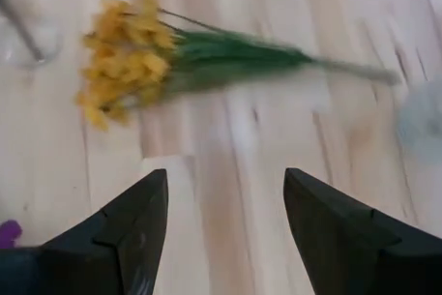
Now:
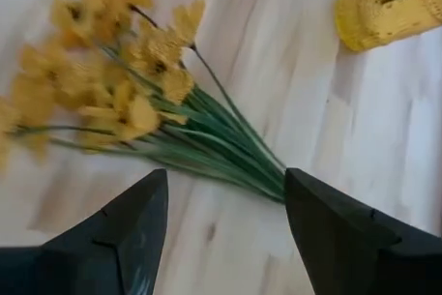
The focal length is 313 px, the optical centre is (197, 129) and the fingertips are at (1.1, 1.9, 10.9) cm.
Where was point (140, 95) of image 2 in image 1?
[148, 54]
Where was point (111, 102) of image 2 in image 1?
[133, 65]
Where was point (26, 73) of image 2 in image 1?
[91, 82]
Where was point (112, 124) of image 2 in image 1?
[145, 78]
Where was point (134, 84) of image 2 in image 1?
[142, 50]
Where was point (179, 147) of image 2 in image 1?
[195, 71]
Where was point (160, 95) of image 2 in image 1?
[159, 48]
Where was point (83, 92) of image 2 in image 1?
[120, 71]
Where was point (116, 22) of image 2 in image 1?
[117, 27]
